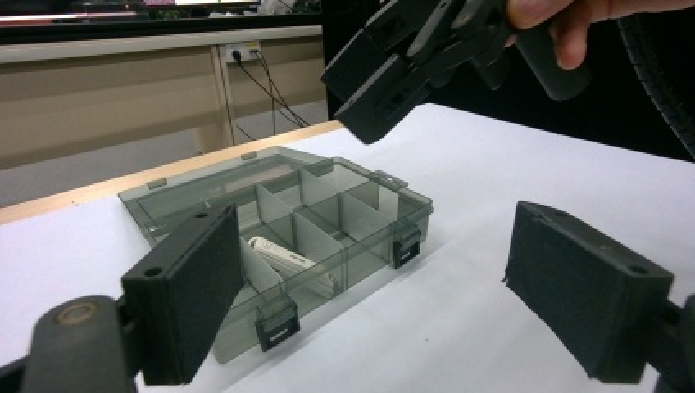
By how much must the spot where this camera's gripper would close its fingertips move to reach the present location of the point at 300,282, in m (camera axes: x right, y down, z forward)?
(-0.039, 0.046, 0.110)

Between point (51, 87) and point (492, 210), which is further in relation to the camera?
point (51, 87)

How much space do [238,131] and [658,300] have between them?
1.746 meters

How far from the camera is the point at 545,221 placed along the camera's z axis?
0.085 meters

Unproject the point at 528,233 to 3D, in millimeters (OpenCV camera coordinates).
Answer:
(47, 9, 91)

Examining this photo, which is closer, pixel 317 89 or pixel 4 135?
pixel 4 135

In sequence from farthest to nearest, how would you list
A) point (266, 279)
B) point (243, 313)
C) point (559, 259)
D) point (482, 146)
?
1. point (482, 146)
2. point (266, 279)
3. point (243, 313)
4. point (559, 259)

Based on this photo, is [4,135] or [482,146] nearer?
[482,146]

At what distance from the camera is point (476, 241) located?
316 mm

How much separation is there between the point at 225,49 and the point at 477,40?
1569mm

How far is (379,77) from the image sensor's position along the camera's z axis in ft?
0.520

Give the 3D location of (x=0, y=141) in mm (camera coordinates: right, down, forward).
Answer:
(-1185, -189, 1209)

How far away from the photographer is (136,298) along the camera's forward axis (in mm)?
62

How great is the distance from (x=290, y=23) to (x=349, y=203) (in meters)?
1.553

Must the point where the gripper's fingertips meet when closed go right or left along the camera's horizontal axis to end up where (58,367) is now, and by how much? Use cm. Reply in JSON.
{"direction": "left", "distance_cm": 4.8}

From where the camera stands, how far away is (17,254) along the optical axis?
30.9 centimetres

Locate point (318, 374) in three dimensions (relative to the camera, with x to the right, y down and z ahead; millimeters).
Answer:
(-17, 103, 206)

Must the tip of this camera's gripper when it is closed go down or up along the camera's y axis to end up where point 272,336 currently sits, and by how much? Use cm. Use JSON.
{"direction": "down", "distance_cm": 7.7}

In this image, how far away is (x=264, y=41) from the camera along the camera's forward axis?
1.583m

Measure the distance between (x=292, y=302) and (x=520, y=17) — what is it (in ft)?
0.633

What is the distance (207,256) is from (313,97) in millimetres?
1842

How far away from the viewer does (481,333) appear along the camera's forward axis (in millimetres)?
229

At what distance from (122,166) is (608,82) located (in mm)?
1661

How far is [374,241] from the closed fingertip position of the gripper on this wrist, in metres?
0.148

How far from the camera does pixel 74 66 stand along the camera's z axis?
1.238m

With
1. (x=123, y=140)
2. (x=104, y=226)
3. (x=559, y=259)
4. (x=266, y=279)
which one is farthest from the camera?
(x=123, y=140)

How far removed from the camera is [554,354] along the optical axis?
0.706ft
